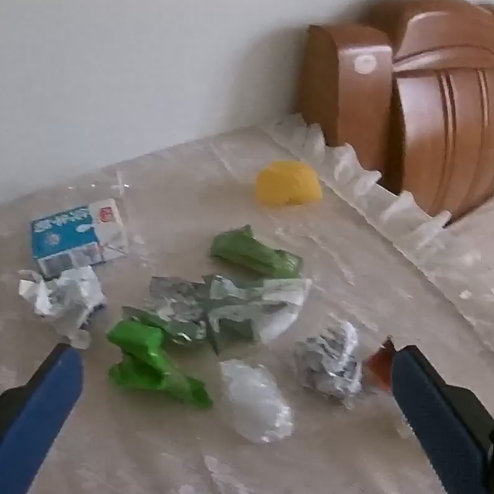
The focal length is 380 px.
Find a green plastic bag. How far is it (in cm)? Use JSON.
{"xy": [238, 246], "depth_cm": 40.3}
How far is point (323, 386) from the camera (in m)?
0.284
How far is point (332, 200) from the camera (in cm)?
49.5
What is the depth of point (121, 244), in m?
0.410
